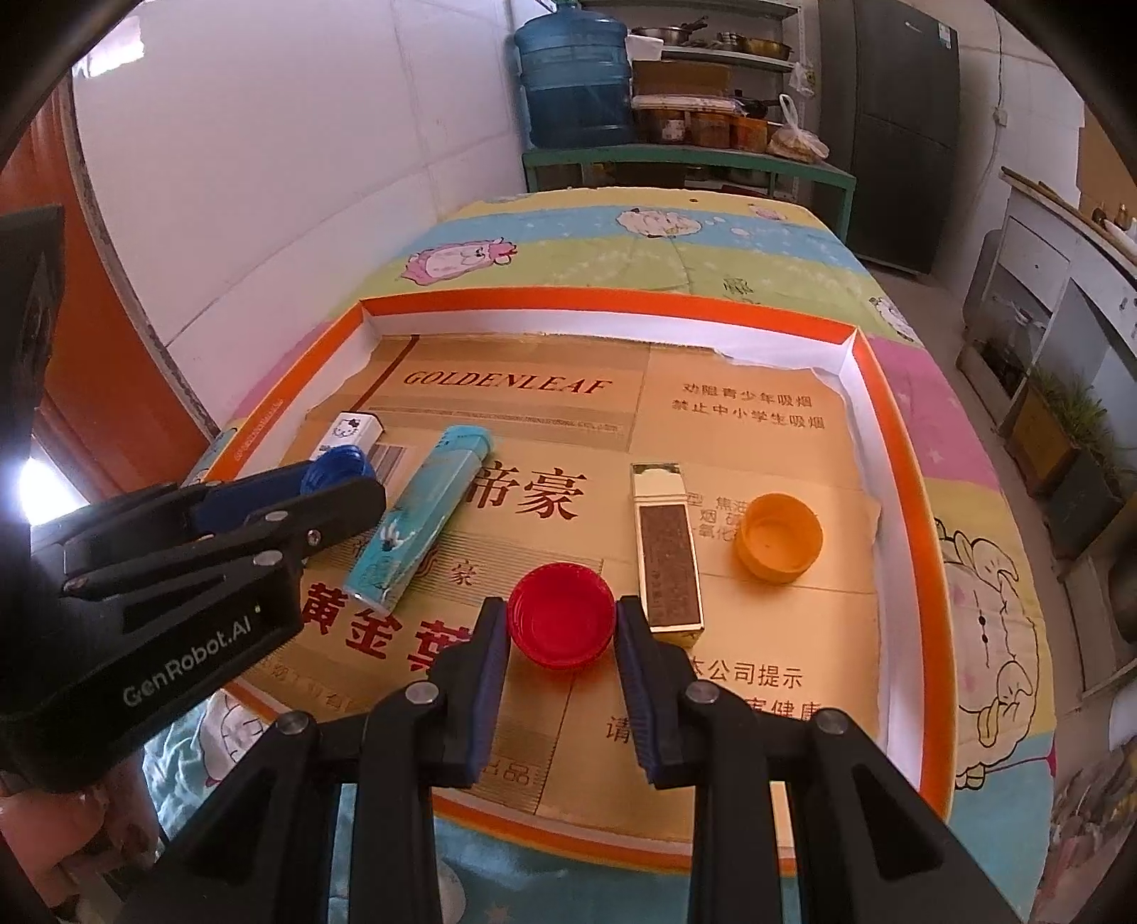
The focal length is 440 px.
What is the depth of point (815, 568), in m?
0.136
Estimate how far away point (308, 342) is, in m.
0.298
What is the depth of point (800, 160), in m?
0.693
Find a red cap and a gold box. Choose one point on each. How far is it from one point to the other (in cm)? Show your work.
Red cap: pixel (563, 613), depth ≈ 12.0 cm
Gold box: pixel (666, 548), depth ≈ 12.8 cm
Offset across the image ≈ 3.6 cm
Depth offset = 12.8 - 12.0 = 0.8 cm
Straight-line distance = √(offset across the image² + depth offset²) = √(3.6² + 0.8²) = 3.7 cm
